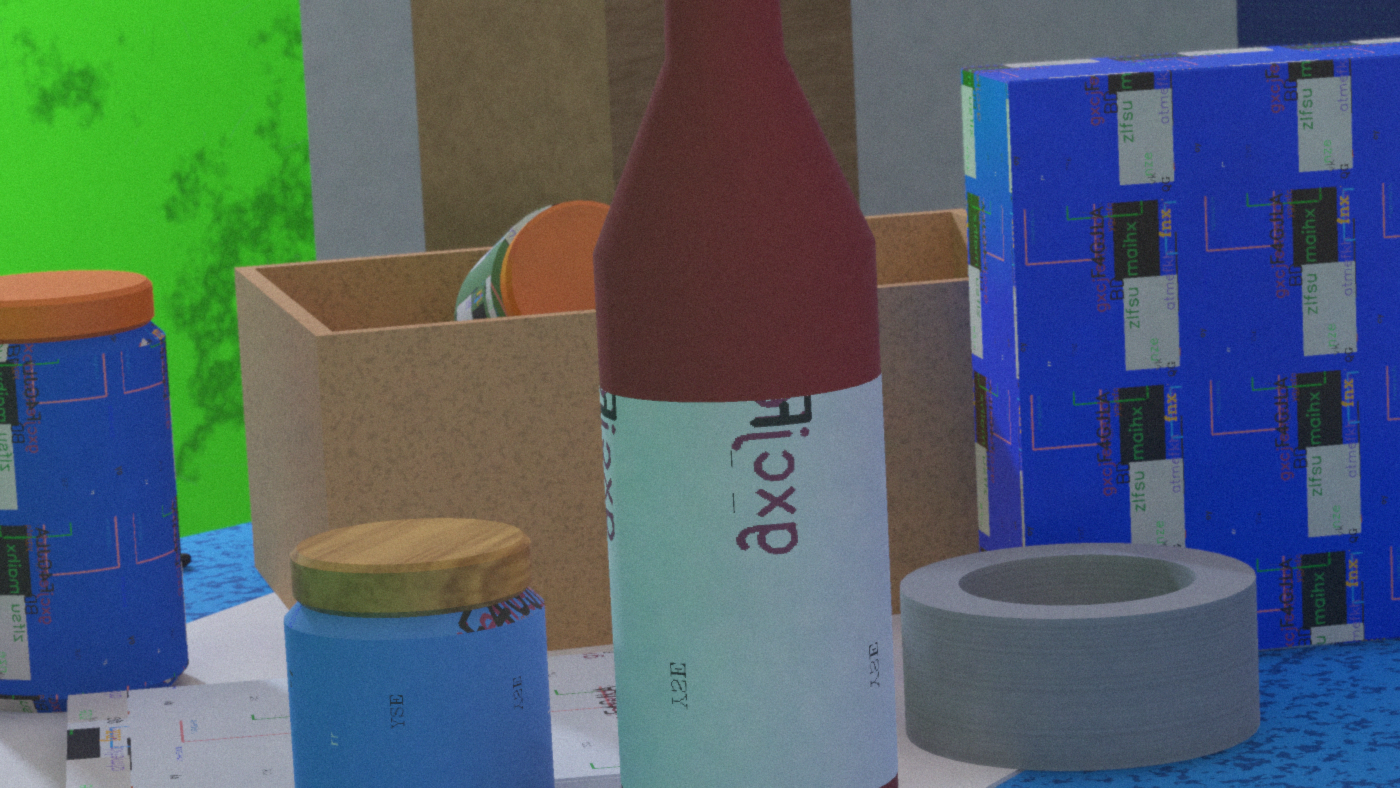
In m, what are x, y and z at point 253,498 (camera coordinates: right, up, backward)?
(-0.176, -0.041, -1.640)

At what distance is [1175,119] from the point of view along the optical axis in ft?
4.567

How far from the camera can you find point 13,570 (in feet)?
4.634

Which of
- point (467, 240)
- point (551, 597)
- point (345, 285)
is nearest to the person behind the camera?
point (551, 597)

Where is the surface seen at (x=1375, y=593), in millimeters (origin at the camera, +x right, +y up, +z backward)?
(232, -69, -1432)

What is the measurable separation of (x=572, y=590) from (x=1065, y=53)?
4.640 meters

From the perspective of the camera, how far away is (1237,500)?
1.417 m

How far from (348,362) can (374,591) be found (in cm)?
31.7

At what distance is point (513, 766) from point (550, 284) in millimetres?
385

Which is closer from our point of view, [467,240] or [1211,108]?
[1211,108]

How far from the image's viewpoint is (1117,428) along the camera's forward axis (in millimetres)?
1405

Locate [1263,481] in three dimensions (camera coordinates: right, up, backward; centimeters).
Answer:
(19.2, -3.0, -141.8)

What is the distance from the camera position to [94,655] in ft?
4.655

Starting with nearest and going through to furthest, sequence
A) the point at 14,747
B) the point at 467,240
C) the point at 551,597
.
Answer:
the point at 14,747
the point at 551,597
the point at 467,240

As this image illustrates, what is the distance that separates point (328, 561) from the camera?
114.7 centimetres

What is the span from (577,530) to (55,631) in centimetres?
18.9

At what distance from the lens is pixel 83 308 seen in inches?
55.30

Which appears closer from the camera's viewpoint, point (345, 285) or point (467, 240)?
point (345, 285)

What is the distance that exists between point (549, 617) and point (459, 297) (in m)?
0.177

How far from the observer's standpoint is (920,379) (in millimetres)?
1501

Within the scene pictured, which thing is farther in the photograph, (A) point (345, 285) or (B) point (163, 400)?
(A) point (345, 285)

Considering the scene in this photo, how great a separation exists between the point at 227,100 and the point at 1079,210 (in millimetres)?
1677

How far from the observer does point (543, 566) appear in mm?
1476
